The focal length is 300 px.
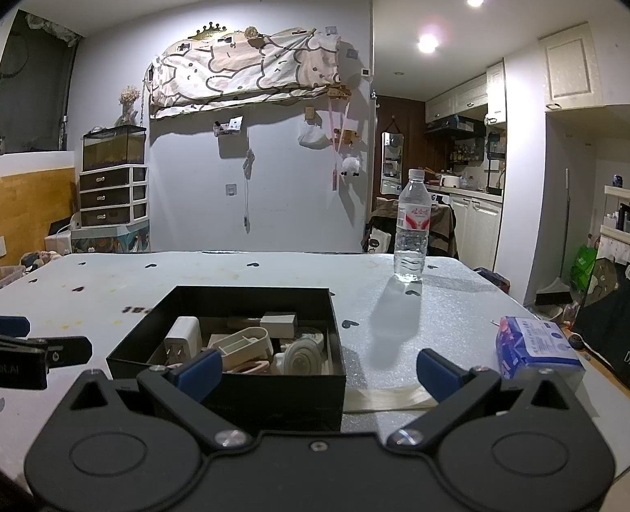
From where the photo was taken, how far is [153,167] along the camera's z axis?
1.35 metres

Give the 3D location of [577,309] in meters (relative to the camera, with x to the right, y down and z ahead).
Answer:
(1.530, 0.283, 1.247)

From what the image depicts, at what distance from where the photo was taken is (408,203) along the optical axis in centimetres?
56.0

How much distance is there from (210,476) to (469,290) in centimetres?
60.2

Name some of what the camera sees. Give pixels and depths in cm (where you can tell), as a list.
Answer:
- round white reel [300, 358]: 26.8 cm
- beige divided tray [244, 347]
- pale flat strip [384, 399]: 26.2 cm
- white plug charger [184, 335]: 28.1 cm
- clear water bottle [413, 232]
- black open box [141, 340]: 25.3 cm

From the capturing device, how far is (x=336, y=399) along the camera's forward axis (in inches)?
7.95

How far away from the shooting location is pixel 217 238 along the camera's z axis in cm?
145.6

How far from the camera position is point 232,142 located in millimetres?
1345

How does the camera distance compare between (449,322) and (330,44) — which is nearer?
(449,322)

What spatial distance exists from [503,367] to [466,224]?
2346 mm

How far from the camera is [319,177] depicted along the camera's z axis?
55.26 inches

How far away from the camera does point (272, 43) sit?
1196mm

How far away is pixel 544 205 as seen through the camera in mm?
1368

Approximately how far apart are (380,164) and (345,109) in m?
2.40

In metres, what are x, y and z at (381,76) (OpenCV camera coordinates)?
(0.639, -1.777, 2.554)

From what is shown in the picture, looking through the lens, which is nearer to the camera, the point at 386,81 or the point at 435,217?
the point at 435,217

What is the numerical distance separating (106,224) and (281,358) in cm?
134.2
